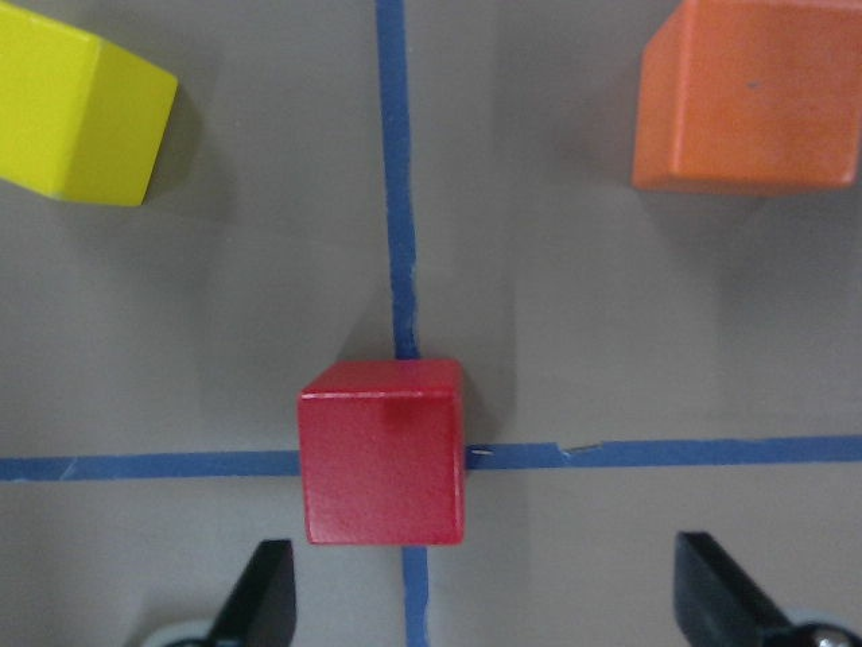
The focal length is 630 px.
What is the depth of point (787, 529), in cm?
23.1
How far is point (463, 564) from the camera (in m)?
0.24
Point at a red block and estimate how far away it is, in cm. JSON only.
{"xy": [381, 437], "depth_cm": 18.9}
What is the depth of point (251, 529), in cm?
24.8
